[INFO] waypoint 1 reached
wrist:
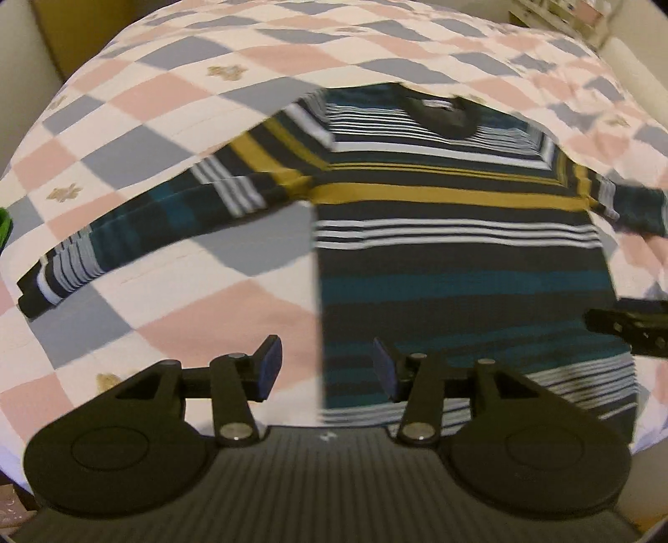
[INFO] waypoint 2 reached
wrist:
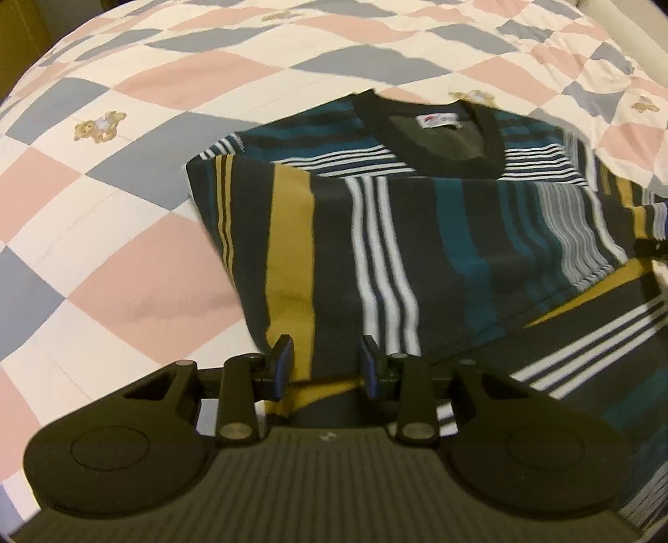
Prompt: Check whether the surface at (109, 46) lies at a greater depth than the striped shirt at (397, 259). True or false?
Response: True

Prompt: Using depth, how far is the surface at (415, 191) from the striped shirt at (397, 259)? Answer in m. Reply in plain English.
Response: A straight line from the surface at (415, 191) to the striped shirt at (397, 259) would be 0.069 m long.

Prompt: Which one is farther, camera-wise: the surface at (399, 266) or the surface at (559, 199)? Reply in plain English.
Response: In this photo, of the surface at (399, 266) and the surface at (559, 199), the more distant one is the surface at (559, 199).

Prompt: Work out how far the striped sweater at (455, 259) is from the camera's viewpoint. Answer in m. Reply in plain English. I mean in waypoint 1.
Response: The striped sweater at (455, 259) has a depth from the camera of 0.342 m.

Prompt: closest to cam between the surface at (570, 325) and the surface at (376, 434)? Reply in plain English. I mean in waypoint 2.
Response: Looking at the surface at (570, 325) and the surface at (376, 434), what sits nearer the lens is the surface at (376, 434).

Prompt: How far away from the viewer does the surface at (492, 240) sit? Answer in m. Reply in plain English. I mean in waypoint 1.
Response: Looking through the camera, the surface at (492, 240) is about 0.360 m away.

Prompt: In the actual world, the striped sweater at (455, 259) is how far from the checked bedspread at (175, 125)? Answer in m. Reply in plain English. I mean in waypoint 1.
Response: The distance of the striped sweater at (455, 259) from the checked bedspread at (175, 125) is about 0.468 m.

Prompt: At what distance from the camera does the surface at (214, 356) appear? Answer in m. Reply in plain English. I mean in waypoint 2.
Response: The distance between the camera and the surface at (214, 356) comes out to 0.209 m.

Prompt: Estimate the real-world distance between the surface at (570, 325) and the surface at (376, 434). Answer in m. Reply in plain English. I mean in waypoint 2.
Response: In the real scene, the surface at (570, 325) and the surface at (376, 434) are separated by 0.249 m, point to point.

